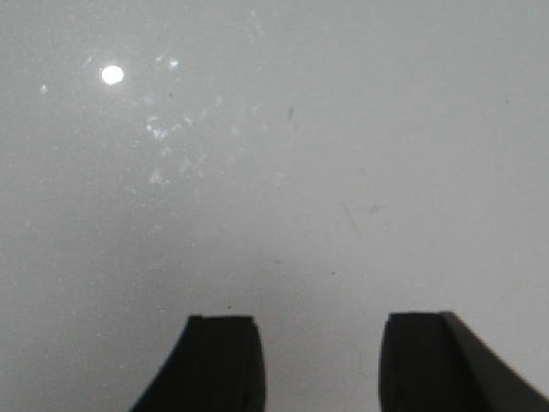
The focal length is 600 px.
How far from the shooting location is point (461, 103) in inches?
11.64

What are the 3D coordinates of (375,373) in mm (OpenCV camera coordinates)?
(42, 70, 252)

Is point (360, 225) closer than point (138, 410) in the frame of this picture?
No

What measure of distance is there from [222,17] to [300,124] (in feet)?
0.234

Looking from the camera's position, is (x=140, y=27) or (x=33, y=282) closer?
(x=33, y=282)

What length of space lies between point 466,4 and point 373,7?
0.050 m

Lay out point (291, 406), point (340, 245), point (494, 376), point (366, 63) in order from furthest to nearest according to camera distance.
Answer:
point (366, 63) > point (340, 245) > point (291, 406) > point (494, 376)

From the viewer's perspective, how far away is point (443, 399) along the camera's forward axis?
8.5 cm

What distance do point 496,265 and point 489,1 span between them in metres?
0.144

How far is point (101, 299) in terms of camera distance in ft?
0.857

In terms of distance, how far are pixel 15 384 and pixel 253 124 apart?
14.9 centimetres

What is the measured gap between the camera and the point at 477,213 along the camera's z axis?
0.277m

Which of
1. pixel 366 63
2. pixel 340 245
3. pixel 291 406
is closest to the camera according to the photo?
pixel 291 406

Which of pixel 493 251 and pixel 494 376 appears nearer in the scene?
pixel 494 376

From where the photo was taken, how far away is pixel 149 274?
26.5 centimetres

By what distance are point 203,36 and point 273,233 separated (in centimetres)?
10.9

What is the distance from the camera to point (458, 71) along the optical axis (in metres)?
0.302

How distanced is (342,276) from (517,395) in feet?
0.615

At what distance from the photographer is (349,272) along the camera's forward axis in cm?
26.6

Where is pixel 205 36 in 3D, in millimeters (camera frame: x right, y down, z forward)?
(-34, -85, 306)

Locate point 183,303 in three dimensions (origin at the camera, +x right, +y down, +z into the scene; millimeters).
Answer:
(-39, 41, 261)

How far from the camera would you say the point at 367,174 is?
11.11 inches

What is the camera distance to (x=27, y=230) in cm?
27.1
